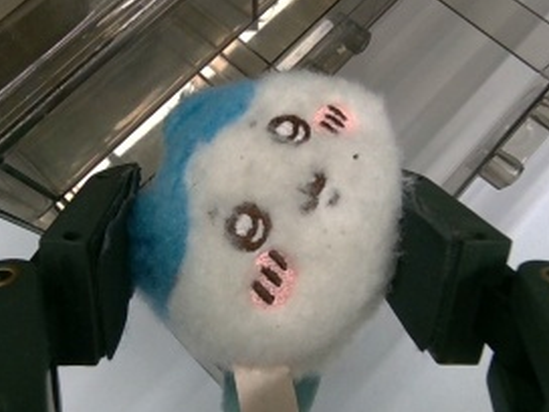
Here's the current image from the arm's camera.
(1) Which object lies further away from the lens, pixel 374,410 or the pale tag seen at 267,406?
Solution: pixel 374,410
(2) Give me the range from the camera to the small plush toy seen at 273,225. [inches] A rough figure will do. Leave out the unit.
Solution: 3
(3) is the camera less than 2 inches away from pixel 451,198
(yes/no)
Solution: No
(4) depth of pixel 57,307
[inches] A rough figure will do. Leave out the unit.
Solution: 3
